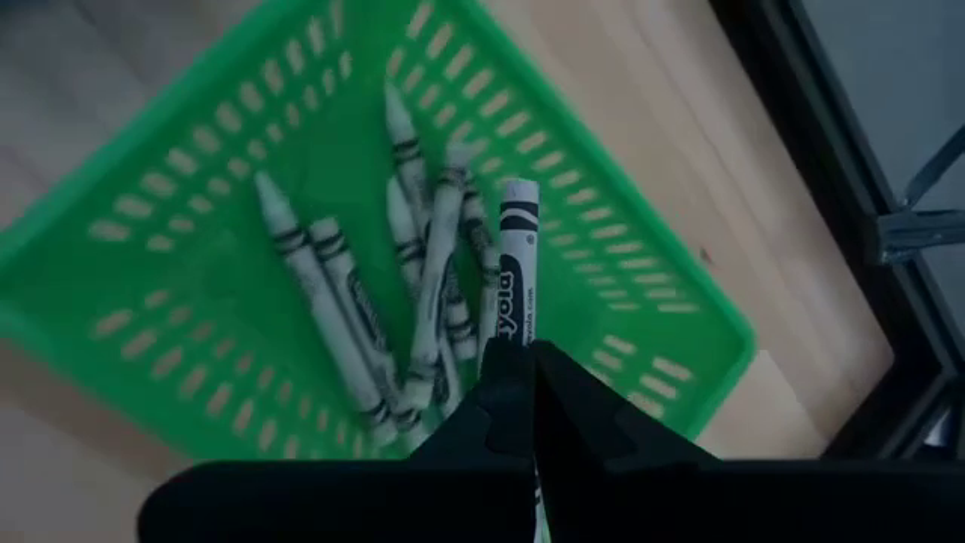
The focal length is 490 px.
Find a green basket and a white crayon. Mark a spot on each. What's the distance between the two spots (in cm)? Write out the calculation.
Green basket: pixel (153, 302), depth ~ 12.5 cm
White crayon: pixel (290, 236), depth ~ 14.6 cm
Offset across the image ~ 3.3 cm
Depth offset = 14.6 - 12.5 = 2.1 cm
Total distance = sqrt(offset across the image**2 + depth offset**2) = sqrt(3.3**2 + 2.1**2) = 3.9 cm
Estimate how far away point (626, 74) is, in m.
0.193
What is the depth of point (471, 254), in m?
0.167
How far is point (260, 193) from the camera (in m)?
0.144
